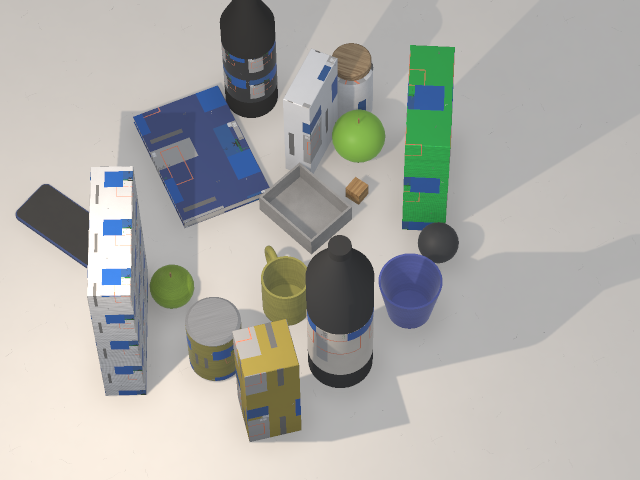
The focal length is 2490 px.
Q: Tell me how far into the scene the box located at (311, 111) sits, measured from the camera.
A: 11.1 feet
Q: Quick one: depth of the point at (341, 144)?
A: 11.5 feet
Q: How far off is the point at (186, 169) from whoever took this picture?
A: 11.5 feet
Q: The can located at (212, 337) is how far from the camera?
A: 10.7 feet
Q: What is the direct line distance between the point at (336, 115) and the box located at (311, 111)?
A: 0.5 feet
